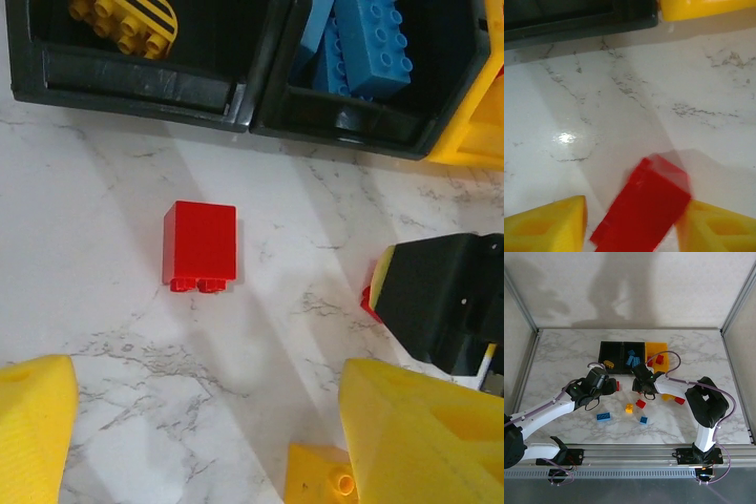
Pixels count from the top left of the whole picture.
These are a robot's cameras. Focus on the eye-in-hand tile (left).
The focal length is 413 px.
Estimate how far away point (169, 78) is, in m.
0.203
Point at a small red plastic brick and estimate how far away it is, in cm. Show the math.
Position in the image: (200, 244)
Endpoints: (163, 246), (238, 248)
Size in pixels = √((238 − 163)² + (248 − 246)²) = 75 px
True size ≈ 3.9 cm
Depth = focal length × true size / size in pixels = 413 × 3.9 / 75 = 21.5 cm
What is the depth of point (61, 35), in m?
0.229
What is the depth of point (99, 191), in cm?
22.5
